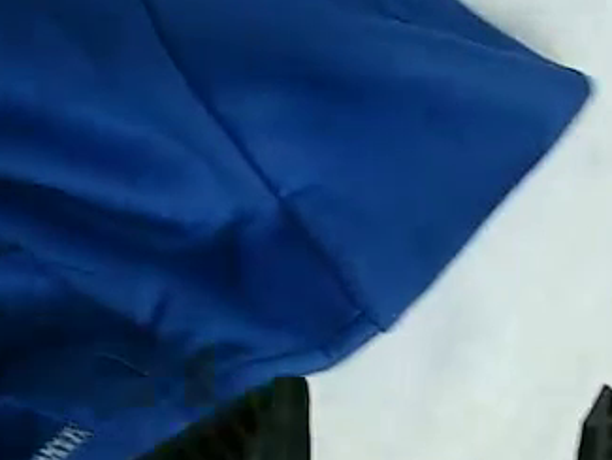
1. From this vantage point, how far off is the surface at (x=407, y=325)? Reply in plain English.
I'd estimate 23.3 cm.
2. Is the camera more than 50 cm away from the surface at (x=447, y=223)? (Y/N)
N
3. How far off is the blue shirt at (x=17, y=117) from the surface at (x=407, y=325)? Reply in plain English.
Looks like 11.3 cm.
4. What's the camera's distance to the blue shirt at (x=17, y=117)? Reply in plain English.
I'd say 21.2 cm.
5. the surface at (x=494, y=332) further than 13 cm from cam
(Y/N)
Y
6. How far do you reckon the surface at (x=477, y=0) is from the surface at (x=447, y=223)? Reply in plain English.
Roughly 5.8 cm in a straight line.
7. The surface at (x=403, y=430): more than 56 cm from the lens or not? (Y/N)
N
